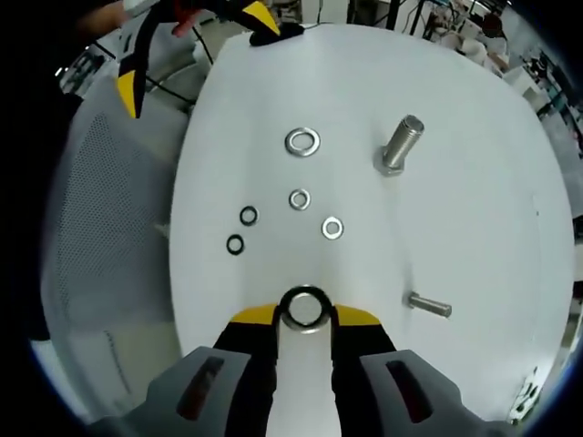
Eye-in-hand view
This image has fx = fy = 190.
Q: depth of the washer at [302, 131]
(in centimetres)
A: I'd say 18.8cm.
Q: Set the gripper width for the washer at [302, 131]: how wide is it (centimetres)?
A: Around 3.5cm across.
